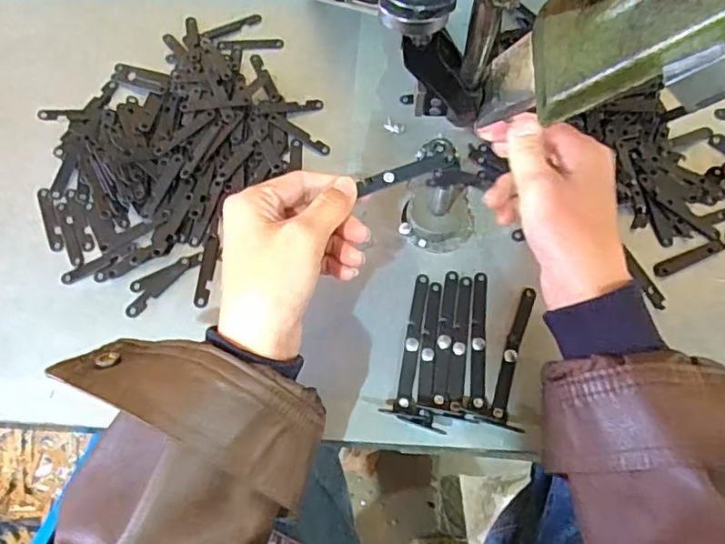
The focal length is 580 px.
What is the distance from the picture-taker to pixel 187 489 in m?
0.25

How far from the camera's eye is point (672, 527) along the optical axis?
0.24 m

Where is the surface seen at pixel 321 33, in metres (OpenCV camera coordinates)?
(-0.033, -0.195, 0.472)

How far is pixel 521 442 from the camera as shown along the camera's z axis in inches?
13.24

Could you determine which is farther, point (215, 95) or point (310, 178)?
point (215, 95)

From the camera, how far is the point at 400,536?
3.487ft

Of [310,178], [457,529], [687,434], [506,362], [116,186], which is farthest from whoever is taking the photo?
[457,529]

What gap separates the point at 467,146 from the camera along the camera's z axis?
42.0cm

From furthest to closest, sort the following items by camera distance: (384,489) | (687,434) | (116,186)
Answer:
1. (384,489)
2. (116,186)
3. (687,434)

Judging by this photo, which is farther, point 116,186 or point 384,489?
point 384,489

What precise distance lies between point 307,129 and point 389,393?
204mm

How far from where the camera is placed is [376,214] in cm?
40.0

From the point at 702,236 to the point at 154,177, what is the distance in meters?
0.38

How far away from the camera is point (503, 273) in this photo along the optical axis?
1.249 feet

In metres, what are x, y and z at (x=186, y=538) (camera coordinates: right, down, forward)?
(-0.075, 0.115, 0.248)

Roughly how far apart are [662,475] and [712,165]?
0.878 ft

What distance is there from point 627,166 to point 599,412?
0.698 feet

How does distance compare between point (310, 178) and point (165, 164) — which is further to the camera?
point (165, 164)

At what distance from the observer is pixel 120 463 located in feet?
0.88

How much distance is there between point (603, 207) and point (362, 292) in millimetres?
157

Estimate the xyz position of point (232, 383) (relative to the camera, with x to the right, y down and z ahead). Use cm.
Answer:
(-5.6, 4.8, 25.0)

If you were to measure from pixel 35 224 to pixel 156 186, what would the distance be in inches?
3.45

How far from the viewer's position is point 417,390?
0.35 meters
